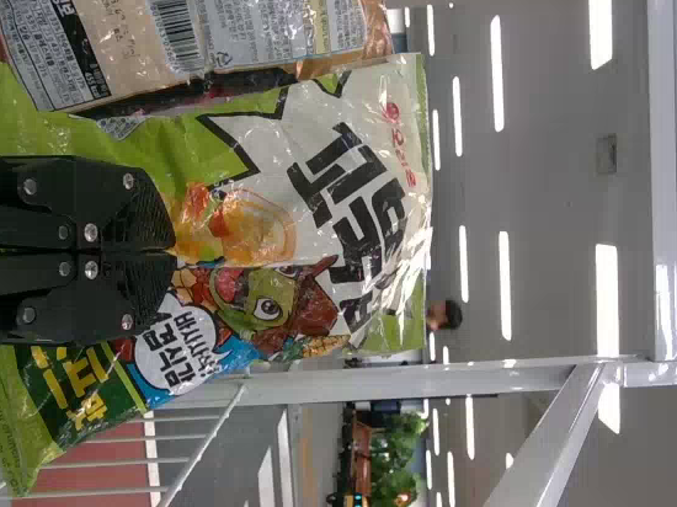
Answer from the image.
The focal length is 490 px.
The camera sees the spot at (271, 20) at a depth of 9.1 inches.
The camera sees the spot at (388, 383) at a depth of 11.4 inches.
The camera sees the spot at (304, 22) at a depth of 9.3 inches.
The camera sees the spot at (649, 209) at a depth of 11.1 inches.
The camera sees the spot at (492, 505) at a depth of 6.0 inches.
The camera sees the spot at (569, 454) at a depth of 7.5 inches.
